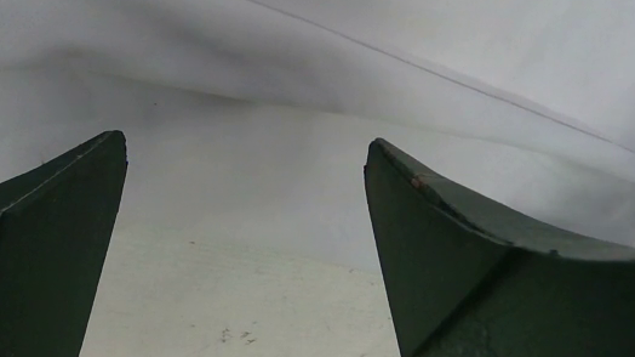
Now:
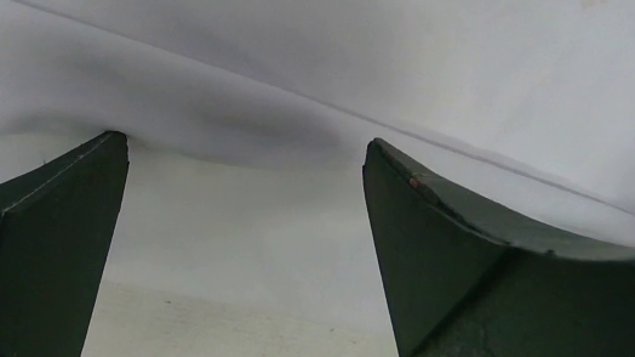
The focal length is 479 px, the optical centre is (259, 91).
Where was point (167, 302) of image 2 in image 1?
[192, 241]
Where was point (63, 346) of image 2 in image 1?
on the gripper
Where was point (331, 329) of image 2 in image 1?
[349, 271]
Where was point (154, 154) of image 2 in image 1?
[181, 88]
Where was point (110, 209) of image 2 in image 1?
on the gripper
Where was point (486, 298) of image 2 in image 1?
on the gripper
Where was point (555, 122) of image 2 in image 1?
[570, 59]
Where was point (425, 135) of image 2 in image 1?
[443, 71]
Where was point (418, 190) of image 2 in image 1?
on the gripper
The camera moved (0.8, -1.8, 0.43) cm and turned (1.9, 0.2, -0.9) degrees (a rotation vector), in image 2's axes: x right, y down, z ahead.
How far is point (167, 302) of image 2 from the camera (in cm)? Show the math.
Same point in image 1: (192, 241)
Lens distortion: small
Corrected for the turn = (192, 241) rotated by (-1.9, -0.2, 0.9) degrees = (187, 258)
Parallax in y = 258 − 302 = -44 px
Pixels from centre = 258 − 91 = 167 px
Depth = (focal length × move down − pixels from centre × move ahead) ÷ parallax = (479 × (-1.8) − 167 × 0.43) ÷ (-44) = (-862.2 − 71.81) ÷ (-44) = -934.01 ÷ (-44) = 21.2 cm
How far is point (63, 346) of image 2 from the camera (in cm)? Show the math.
Same point in image 1: it moves with the camera, so can't triangulate
Depth ≈ 10.3 cm
